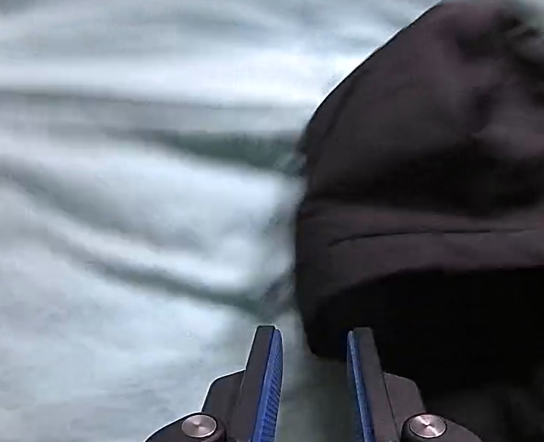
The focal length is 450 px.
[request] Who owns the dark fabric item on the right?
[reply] The photo can't tell me that.
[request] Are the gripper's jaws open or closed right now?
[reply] The gripper is open, with a gap between its two fingers.
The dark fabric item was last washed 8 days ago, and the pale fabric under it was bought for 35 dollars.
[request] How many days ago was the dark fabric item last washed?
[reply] 8 days ago.
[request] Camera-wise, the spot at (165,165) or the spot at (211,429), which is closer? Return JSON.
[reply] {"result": "spot at (211,429)"}
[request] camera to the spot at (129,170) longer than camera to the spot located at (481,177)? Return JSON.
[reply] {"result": true}
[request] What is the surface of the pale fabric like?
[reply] It is wrinkled, with soft folds running across it.
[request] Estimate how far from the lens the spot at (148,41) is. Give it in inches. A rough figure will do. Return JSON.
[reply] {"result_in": 9}
